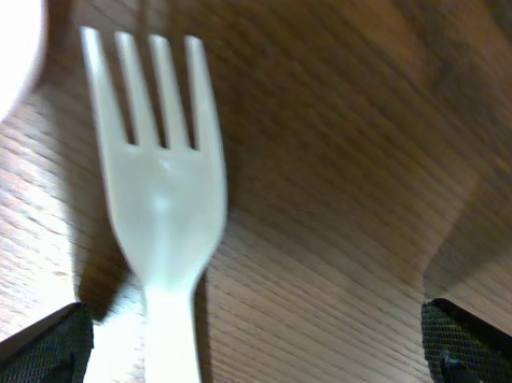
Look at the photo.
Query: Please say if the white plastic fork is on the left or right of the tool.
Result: Left, judging by the image.
